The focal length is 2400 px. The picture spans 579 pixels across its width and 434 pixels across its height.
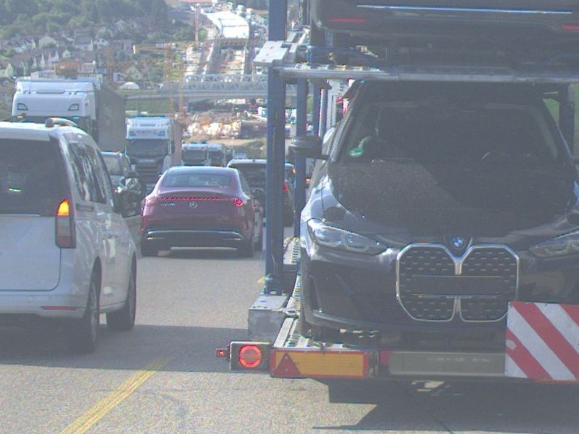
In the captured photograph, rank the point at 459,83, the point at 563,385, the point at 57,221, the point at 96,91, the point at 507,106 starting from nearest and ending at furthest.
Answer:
the point at 563,385
the point at 459,83
the point at 507,106
the point at 57,221
the point at 96,91

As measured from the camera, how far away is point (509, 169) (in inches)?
566

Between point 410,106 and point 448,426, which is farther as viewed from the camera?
point 410,106

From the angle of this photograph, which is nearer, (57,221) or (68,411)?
(68,411)

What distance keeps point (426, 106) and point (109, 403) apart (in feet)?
9.02

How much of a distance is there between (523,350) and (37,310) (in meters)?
4.37

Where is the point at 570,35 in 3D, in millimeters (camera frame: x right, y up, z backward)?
(1643, 1058, -13964)

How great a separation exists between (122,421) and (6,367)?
3675 mm

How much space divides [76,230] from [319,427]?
4.65 metres

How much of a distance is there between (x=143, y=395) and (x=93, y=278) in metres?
2.58

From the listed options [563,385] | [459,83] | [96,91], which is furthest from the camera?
[96,91]

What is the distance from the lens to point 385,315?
13.5 metres

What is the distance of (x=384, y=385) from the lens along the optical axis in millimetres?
13364

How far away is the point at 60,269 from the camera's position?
17852 mm

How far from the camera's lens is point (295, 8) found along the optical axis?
16.8 meters

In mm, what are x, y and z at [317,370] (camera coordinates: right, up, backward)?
(160, -854, -13436)

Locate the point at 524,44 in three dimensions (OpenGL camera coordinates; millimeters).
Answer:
(1421, 1036, -14431)

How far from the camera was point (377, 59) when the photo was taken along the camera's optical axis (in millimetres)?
14496

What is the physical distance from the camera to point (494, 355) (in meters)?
14.8

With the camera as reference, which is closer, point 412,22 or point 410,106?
point 412,22

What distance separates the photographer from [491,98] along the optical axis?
15.2 meters

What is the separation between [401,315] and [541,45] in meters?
2.10

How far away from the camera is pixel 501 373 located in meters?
13.5
